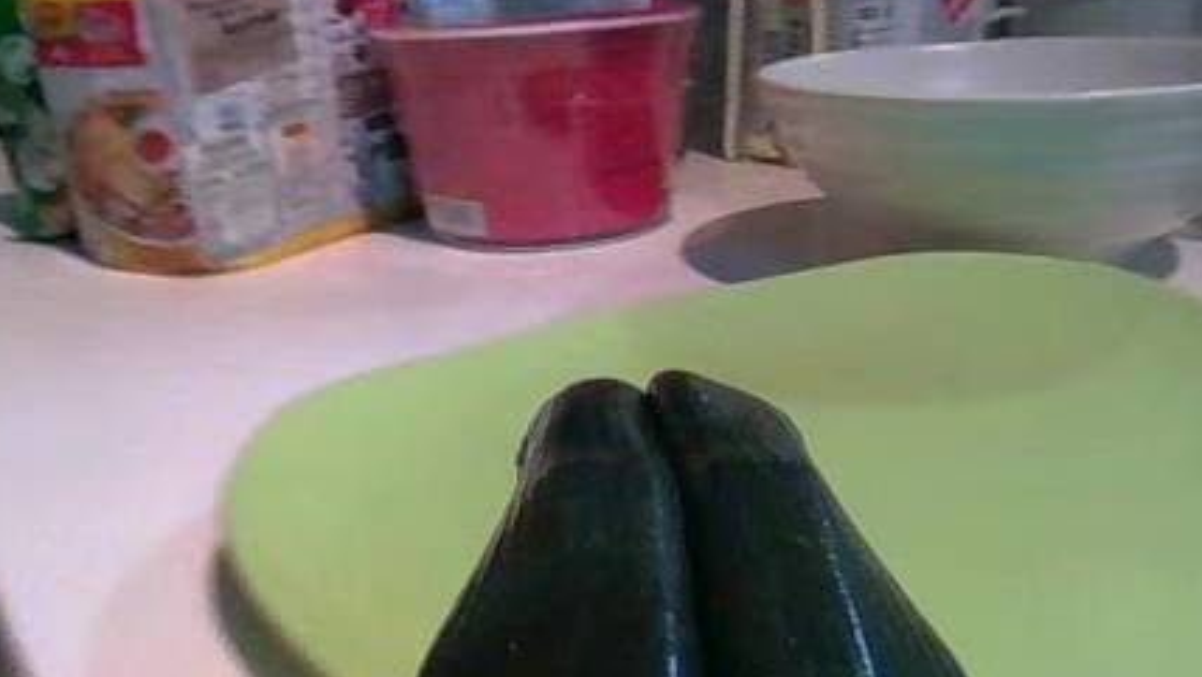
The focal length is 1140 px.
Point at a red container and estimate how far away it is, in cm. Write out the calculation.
Location: (540, 127)
Edges: (407, 140), (682, 120)
Size in pixels = √((682 - 407)² + (140 - 120)²) = 276 px
Real size ≈ 11.2 cm
Depth = focal length · real size / size in pixels = 1140 · 11.2 / 276 = 46.3 cm
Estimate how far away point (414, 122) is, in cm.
45.3
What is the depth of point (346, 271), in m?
0.44
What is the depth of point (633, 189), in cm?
45.4
